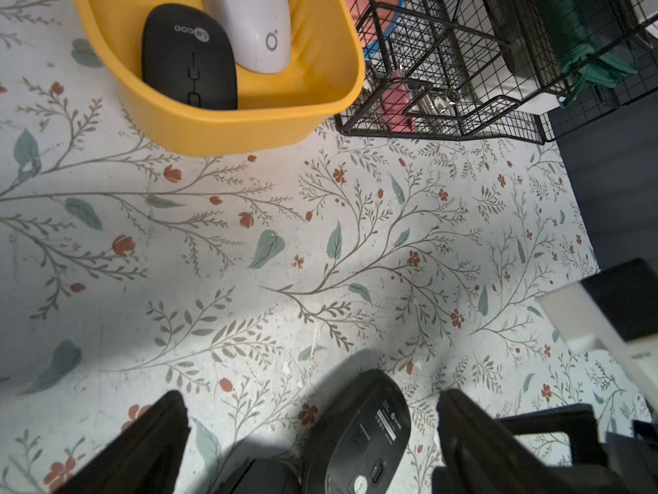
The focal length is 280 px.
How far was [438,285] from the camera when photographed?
0.939 ft

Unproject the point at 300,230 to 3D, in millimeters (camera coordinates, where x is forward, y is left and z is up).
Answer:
(219, 23, 12)

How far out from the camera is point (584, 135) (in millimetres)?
519

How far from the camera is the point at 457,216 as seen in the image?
0.325 m

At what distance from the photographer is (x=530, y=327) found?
13.91 inches

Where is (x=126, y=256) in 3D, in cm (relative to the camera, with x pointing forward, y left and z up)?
(15.6, 12.1, -0.5)

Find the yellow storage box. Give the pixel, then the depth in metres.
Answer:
(235,128), 0.151 metres

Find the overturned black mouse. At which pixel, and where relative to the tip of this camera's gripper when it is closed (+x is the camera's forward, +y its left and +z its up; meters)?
(359, 436), offset (0.080, -0.026, -0.061)

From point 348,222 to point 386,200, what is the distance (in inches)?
2.07

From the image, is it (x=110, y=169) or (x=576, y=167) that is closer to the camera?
(x=110, y=169)

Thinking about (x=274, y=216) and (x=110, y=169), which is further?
(x=274, y=216)

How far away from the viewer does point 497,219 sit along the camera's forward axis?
365 mm

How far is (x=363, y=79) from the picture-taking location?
0.190m

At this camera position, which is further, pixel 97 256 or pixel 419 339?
pixel 419 339

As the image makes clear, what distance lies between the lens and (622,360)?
0.430 feet

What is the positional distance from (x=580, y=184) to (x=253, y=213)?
61.1 centimetres

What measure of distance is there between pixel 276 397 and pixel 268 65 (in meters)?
0.231

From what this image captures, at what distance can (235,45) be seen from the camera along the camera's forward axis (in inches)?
7.83

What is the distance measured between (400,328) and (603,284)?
5.51 inches
